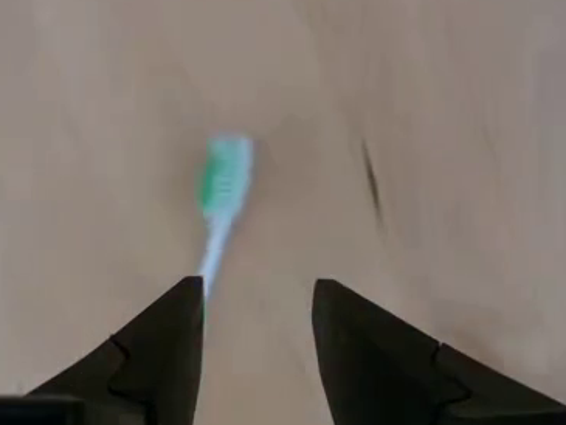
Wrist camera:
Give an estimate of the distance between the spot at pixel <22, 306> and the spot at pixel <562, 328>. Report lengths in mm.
221 millimetres.
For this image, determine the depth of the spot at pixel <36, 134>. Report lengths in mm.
193 millimetres.
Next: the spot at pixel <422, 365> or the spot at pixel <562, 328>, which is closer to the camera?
The spot at pixel <422, 365>.
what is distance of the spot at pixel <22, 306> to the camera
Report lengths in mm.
207 millimetres.
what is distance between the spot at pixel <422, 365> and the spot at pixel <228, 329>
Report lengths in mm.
147 millimetres.
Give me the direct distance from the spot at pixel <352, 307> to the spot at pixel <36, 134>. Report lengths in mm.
159 millimetres.
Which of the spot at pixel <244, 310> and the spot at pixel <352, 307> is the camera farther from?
The spot at pixel <244, 310>.
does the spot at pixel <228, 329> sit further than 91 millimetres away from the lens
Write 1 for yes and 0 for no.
1
